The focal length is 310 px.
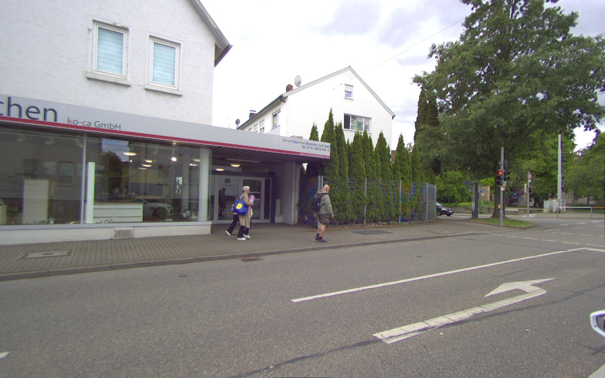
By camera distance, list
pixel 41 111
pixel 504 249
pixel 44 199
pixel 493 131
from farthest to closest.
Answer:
1. pixel 493 131
2. pixel 44 199
3. pixel 504 249
4. pixel 41 111

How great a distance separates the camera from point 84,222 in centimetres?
858

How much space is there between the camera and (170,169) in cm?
1738

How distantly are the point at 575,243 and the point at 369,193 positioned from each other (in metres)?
7.37

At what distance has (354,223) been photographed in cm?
1392

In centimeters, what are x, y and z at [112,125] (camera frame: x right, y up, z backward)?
(-525, 174, -849)

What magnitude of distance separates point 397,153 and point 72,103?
43.8 ft

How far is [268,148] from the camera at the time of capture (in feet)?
36.3

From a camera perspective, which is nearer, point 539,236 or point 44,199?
point 44,199

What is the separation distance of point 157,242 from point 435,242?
8493mm

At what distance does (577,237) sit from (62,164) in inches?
798

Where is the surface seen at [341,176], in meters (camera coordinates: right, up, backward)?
(1.58, 0.62, -13.49)

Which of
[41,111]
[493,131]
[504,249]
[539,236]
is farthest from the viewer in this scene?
[493,131]

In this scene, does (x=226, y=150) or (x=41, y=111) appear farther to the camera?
(x=226, y=150)

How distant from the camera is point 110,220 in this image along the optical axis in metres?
8.91

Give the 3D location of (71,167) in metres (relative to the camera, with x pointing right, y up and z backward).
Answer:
(-9.41, 0.92, -12.51)

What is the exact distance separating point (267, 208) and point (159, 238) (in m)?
6.60

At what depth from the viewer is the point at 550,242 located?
33.9 feet

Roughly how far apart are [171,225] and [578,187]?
1690 inches

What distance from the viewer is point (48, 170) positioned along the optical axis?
12.1m

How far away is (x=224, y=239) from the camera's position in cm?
927

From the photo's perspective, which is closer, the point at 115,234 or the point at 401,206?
the point at 115,234

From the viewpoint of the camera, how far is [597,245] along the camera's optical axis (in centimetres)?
967
